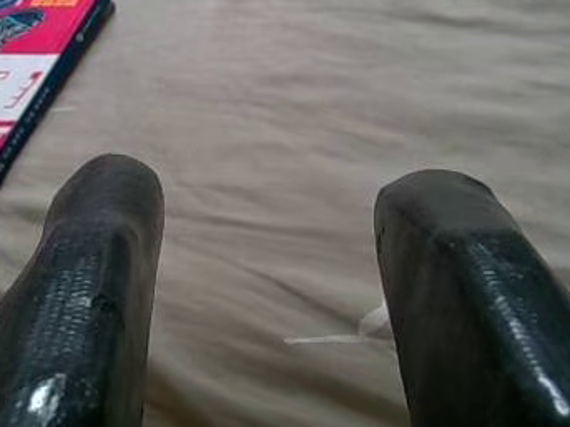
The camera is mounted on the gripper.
Input: what depth is the point at (504, 236) at
Answer in m.
Output: The camera sees the point at (504, 236) at a depth of 0.074 m.
Input: Estimate the distance between the camera and the point at (201, 143). Answer in m.
Output: Judging by eye, the point at (201, 143) is 0.337 m from the camera.
Input: Report the depth value at the point at (198, 226). Answer in m.
Output: The point at (198, 226) is at a depth of 0.323 m.
Input: What's the camera's distance to the point at (245, 100) in m?
Output: The point at (245, 100) lies at roughly 0.342 m from the camera.
